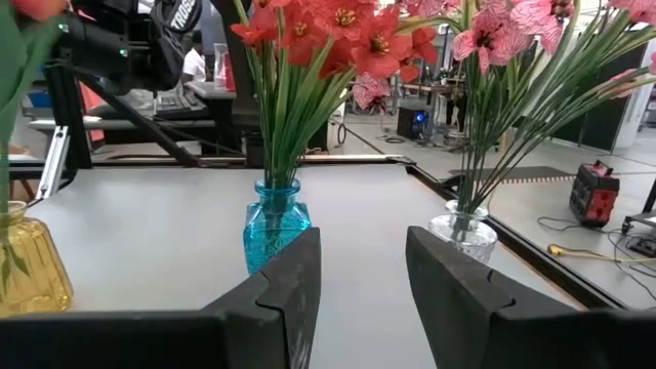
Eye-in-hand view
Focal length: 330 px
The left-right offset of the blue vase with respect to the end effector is 0.07 m left.
